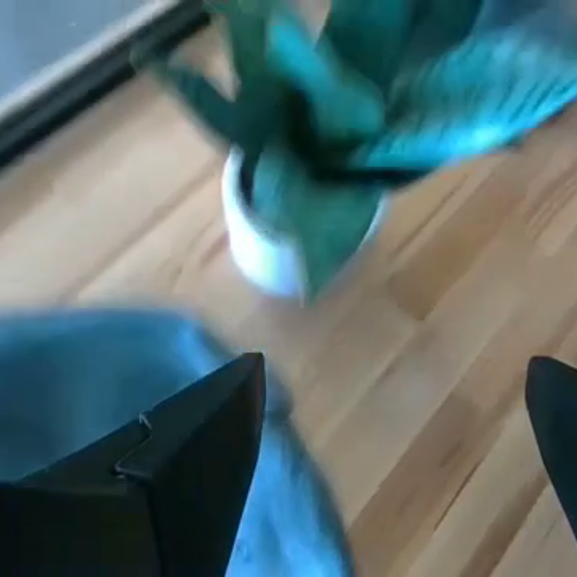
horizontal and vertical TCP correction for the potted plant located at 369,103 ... 0.3 inches left, then 2.2 inches up.
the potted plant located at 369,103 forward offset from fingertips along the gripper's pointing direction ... 4.0 inches.
